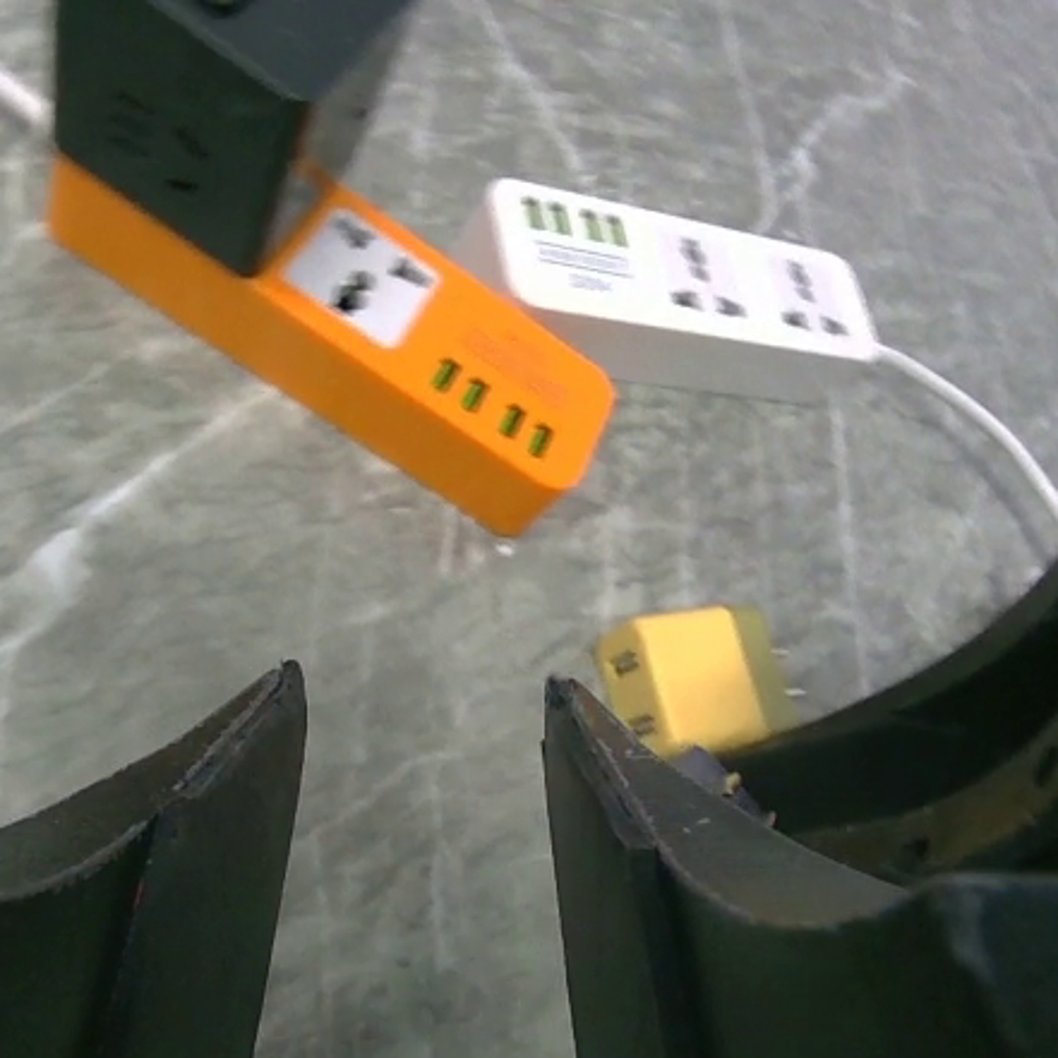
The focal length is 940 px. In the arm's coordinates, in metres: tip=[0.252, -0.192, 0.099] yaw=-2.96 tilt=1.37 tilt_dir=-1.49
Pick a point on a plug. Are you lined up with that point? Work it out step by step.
Plug: pixel (694, 305)
Going straight down, the gripper lands at: (269, 806)
Offset right in the picture: about 0.113 m
Offset up in the picture: about 0.169 m
Picture right, in the arm's axes = (cos(yaw), sin(yaw)) = (cos(-2.96), sin(-2.96)) = (-0.984, -0.181)
Picture up, in the arm's axes = (-sin(yaw), cos(yaw)) = (0.181, -0.984)
Move = offset right * picture right + offset up * picture up = 0.113 * (-0.984, -0.181) + 0.169 * (0.181, -0.984) = (-0.081, -0.187) m
Goal = tip + move = (0.252, -0.192) + (-0.081, -0.187) = (0.171, -0.379) m
Distance to move = sqrt((-0.081)^2 + (-0.187)^2) = 0.204 m
Lined up (within 0.02 m)? 0.204 >= 0.02, so no
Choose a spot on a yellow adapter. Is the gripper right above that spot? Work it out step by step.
Yellow adapter: pixel (358, 317)
Going straight down, the gripper lands at: (269, 806)
Offset right in the picture: about 0.001 m
Offset up in the picture: about 0.120 m
Picture right, in the arm's axes = (cos(yaw), sin(yaw)) = (cos(-2.96), sin(-2.96)) = (-0.984, -0.181)
Picture up, in the arm's axes = (-sin(yaw), cos(yaw)) = (0.181, -0.984)
Move = offset right * picture right + offset up * picture up = 0.001 * (-0.984, -0.181) + 0.120 * (0.181, -0.984) = (0.021, -0.118) m
Goal = tip + move = (0.252, -0.192) + (0.021, -0.118) = (0.273, -0.310) m
Distance to move = sqrt(0.021^2 + (-0.118)^2) = 0.120 m
Lined up (within 0.02 m)? 0.120 >= 0.02, so no
